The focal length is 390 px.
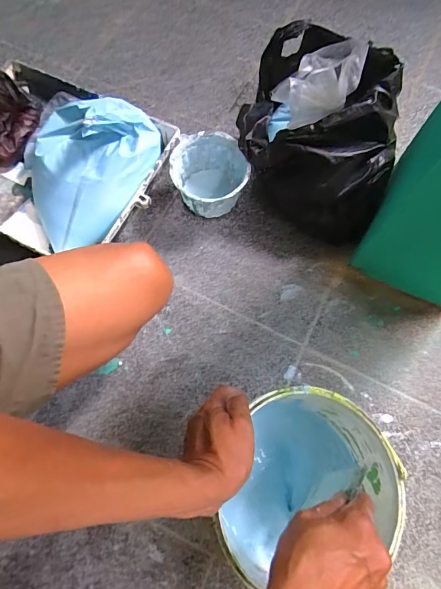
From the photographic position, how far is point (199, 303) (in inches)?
24.07

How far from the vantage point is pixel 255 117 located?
60.2cm

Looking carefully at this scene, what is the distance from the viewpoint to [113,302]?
0.409 meters

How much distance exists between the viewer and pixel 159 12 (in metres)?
0.868

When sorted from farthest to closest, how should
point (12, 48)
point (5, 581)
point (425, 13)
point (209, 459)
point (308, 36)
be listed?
point (425, 13)
point (12, 48)
point (308, 36)
point (5, 581)
point (209, 459)

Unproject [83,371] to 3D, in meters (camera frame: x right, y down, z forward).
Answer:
(-0.151, 0.084, 0.426)

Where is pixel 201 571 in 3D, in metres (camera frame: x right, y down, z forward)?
(-0.024, 0.348, 0.488)

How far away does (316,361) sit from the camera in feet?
1.936

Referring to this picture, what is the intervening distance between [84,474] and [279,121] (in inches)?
23.52

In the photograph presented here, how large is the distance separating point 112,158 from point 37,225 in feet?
0.552

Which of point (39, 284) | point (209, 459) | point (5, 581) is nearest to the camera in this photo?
point (209, 459)

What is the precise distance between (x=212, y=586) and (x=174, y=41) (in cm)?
96.5

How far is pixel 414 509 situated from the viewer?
0.523 m

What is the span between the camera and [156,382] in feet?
1.858

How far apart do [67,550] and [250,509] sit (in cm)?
23.9

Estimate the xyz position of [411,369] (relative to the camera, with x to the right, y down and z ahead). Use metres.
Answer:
(0.290, 0.113, 0.591)

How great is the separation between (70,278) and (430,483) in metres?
0.542

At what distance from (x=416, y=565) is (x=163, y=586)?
1.069ft

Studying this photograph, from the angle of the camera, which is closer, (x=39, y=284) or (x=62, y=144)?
(x=39, y=284)

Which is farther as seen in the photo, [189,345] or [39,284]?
[189,345]

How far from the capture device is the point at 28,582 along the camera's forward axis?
0.474m

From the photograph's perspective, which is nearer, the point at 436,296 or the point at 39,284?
the point at 39,284

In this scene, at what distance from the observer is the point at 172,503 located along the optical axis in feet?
0.960
